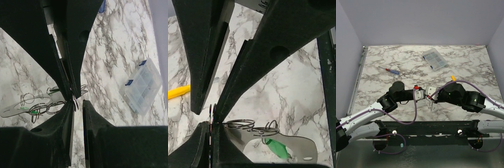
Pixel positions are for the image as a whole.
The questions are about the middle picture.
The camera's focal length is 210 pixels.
<question>Looking at this photo, is the spot at (285, 83) or the spot at (231, 96) farther from where the picture was taken?</question>
<answer>spot at (285, 83)</answer>
<question>What is the distance between the spot at (232, 26) and the spot at (231, 96), measured point to point in cm?</question>
<answer>51.7</answer>
<question>The spot at (305, 39) is less than 3.2 centimeters from camera, true?</question>
<answer>nope</answer>
<question>dist the spot at (305, 39) to the spot at (215, 157) in cm?</question>
<answer>5.7</answer>
<question>Estimate the camera's range to the spot at (215, 157). Use cm.</question>
<answer>8.3</answer>
<question>What distance separates the spot at (232, 26) from the camera in cm?</question>
<answer>60.1</answer>
